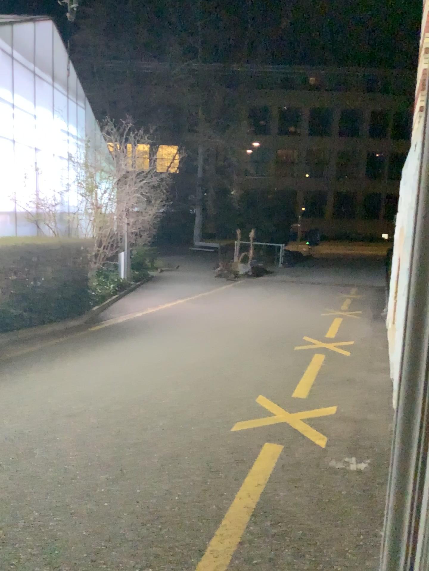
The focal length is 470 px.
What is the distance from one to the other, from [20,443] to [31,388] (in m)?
1.30

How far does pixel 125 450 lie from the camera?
12.0ft

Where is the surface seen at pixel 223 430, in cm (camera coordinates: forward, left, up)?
(407, -8, -130)

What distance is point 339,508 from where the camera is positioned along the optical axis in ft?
9.61

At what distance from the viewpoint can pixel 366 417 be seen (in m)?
4.35

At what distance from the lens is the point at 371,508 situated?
2.96 meters

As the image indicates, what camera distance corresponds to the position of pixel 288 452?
366 centimetres

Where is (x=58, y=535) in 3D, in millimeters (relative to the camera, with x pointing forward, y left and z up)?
(2643, 868, -1432)

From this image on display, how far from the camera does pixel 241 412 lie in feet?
14.6

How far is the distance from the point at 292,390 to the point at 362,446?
4.15 feet

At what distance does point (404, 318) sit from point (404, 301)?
36 millimetres

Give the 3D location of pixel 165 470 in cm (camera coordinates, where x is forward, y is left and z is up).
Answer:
(337, 34, -136)

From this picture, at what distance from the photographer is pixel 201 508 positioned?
2926mm

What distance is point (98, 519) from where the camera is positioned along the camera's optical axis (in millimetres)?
2789

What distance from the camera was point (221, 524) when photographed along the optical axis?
2.78 meters
